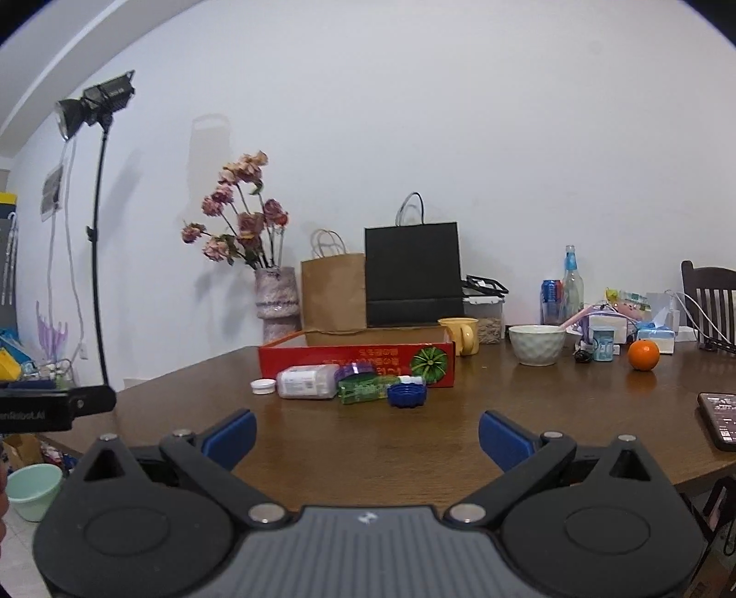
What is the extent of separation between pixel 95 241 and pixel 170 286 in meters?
0.382

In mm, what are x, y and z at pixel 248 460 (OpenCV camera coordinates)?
(-123, 129, 314)

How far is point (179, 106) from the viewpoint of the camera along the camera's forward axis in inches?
42.19

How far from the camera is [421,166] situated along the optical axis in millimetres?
934

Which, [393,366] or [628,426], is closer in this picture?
[628,426]

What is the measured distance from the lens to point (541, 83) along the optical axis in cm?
80.2

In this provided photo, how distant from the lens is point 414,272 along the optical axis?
876 millimetres

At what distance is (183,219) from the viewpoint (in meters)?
1.124

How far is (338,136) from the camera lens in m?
0.969

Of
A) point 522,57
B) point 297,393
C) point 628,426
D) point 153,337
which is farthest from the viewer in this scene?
point 153,337

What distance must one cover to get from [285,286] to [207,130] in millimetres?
774

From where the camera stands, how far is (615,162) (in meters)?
0.791

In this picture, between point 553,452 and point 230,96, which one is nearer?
point 553,452

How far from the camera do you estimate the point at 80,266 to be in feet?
4.249

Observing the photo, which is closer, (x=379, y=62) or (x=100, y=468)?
(x=100, y=468)

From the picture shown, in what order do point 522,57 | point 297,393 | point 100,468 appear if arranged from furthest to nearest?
point 522,57 → point 297,393 → point 100,468

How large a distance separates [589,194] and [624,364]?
1.978ft

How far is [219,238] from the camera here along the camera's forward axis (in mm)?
899

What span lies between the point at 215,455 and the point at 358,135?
42.73 inches

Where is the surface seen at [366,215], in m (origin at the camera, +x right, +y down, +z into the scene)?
(-0.011, -0.352, 0.989)

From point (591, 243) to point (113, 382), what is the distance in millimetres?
2048

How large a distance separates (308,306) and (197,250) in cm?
52.0

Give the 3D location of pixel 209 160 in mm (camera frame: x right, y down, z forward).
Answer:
(-609, -651, 1073)
